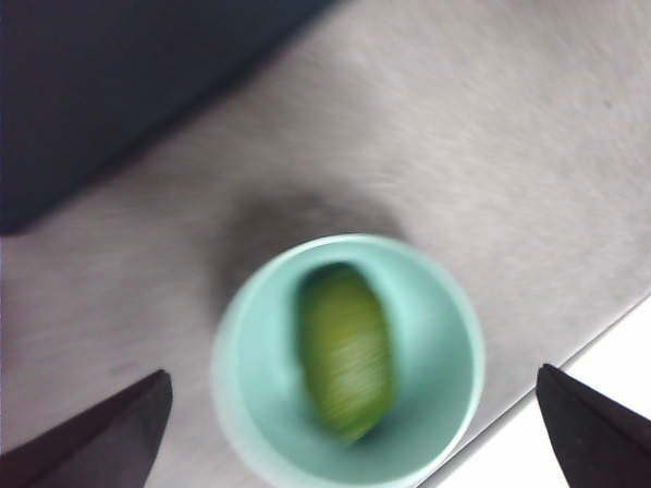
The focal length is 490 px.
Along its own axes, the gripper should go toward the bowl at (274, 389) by 1.7 in to the left and 3.1 in down.
